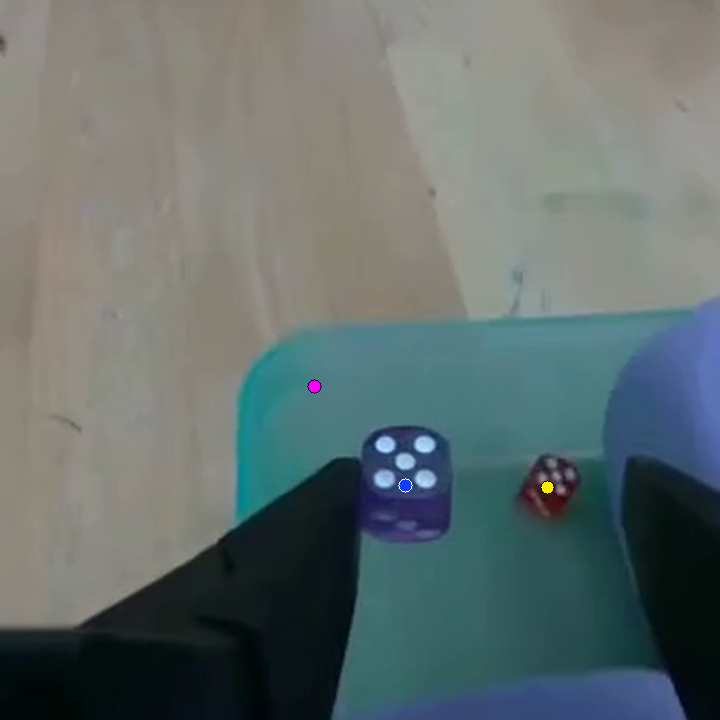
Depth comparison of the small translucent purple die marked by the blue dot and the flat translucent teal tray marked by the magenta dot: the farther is the flat translucent teal tray.
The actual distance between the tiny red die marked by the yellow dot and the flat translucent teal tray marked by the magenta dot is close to 8 centimeters.
